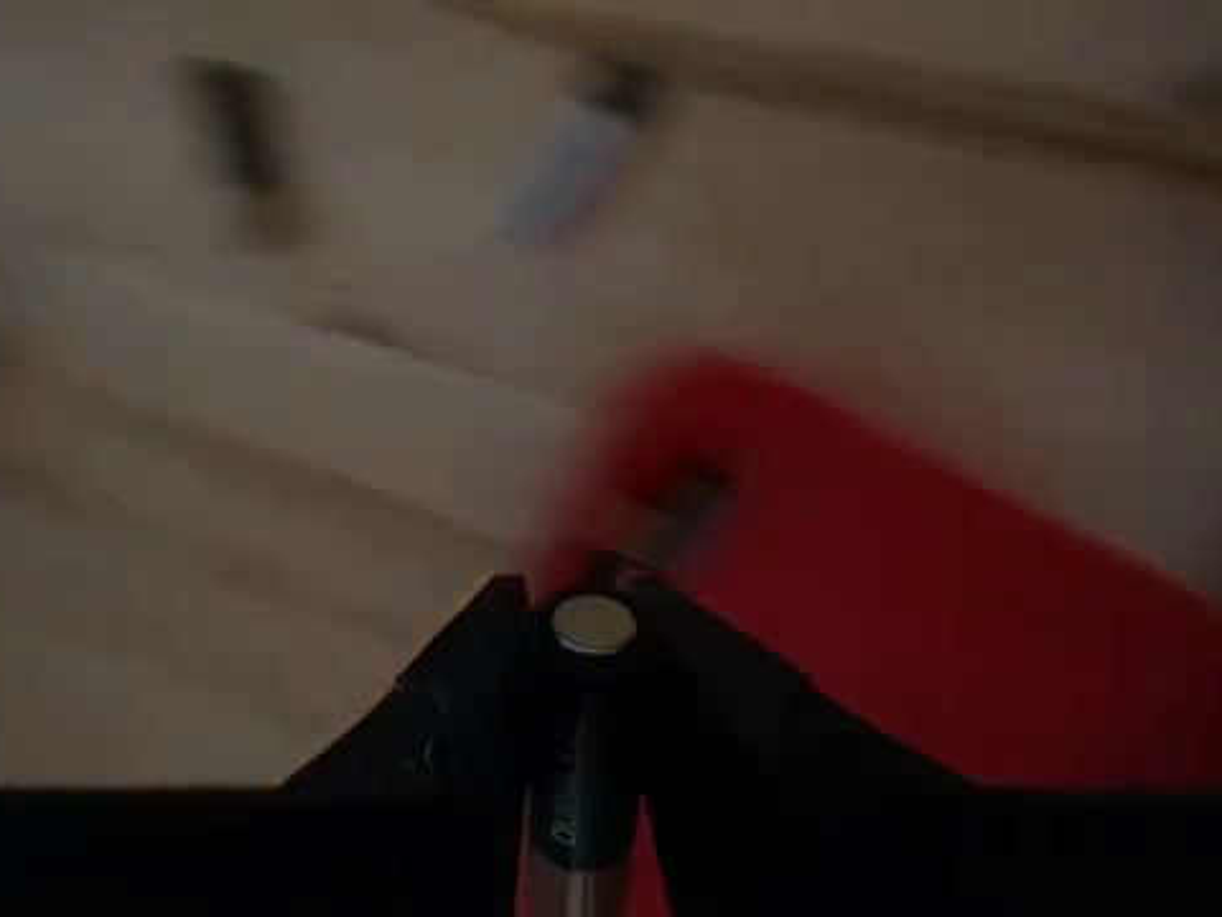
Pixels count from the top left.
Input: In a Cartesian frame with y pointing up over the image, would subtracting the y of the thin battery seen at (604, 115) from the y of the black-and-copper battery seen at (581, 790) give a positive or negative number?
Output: negative
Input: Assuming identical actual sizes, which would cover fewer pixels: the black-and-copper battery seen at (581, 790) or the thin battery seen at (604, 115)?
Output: the thin battery
